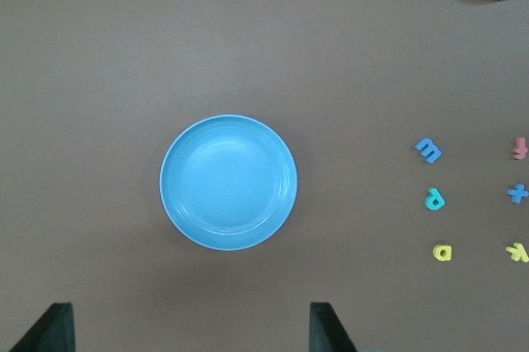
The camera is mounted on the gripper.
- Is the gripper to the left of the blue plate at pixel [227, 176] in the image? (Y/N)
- Y
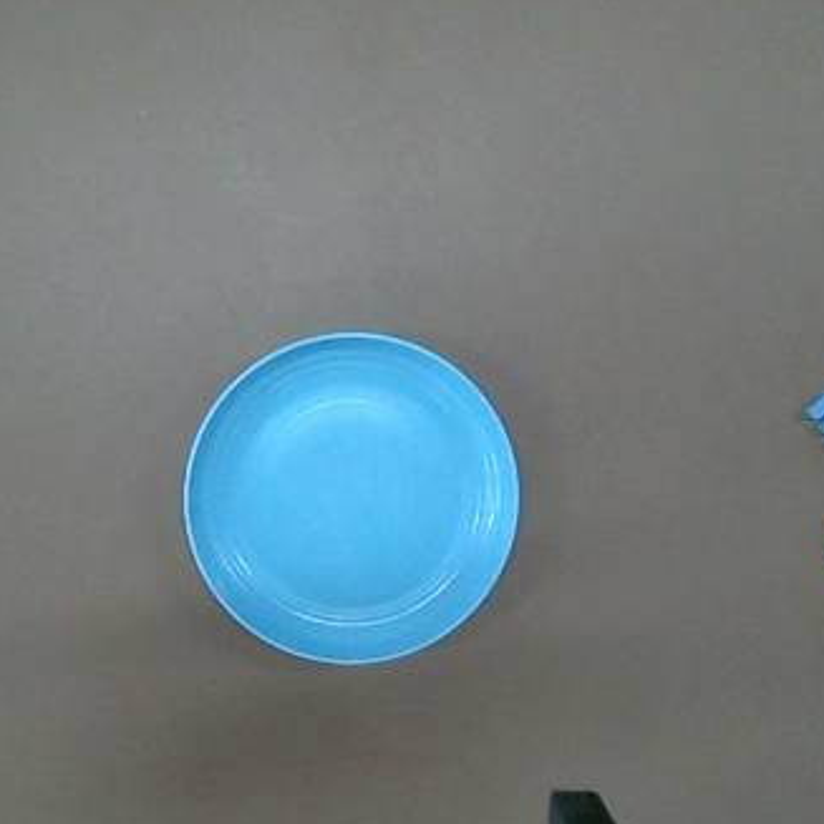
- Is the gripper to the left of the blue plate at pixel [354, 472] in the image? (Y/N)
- Y
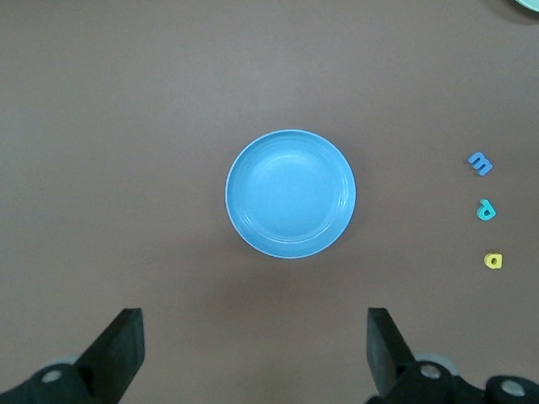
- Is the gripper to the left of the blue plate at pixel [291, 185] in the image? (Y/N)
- Y
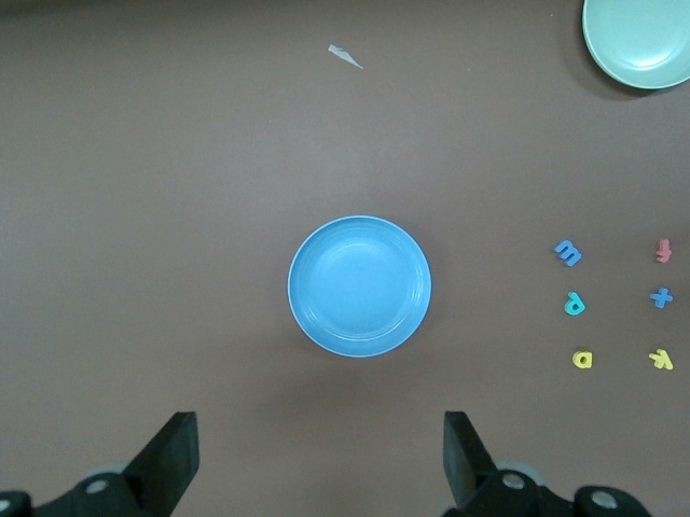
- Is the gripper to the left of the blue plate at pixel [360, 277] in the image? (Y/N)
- Y
